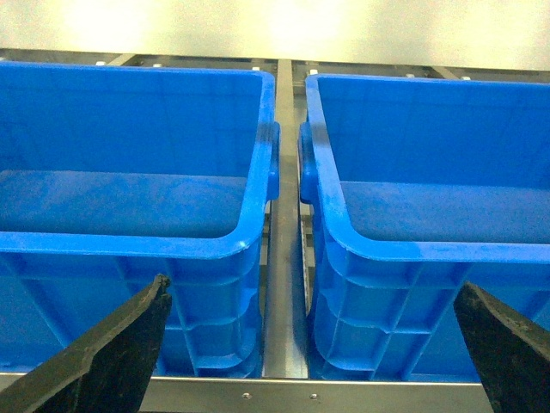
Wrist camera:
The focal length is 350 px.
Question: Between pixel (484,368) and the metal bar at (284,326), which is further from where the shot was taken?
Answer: The metal bar at (284,326)

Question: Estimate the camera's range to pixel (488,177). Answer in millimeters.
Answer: About 517 mm

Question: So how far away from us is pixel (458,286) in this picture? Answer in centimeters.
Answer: About 20.3 cm

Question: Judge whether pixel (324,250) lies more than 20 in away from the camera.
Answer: No

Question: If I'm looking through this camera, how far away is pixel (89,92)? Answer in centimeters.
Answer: About 43.6 cm

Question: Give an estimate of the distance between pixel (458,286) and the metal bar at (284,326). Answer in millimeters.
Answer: About 162 mm

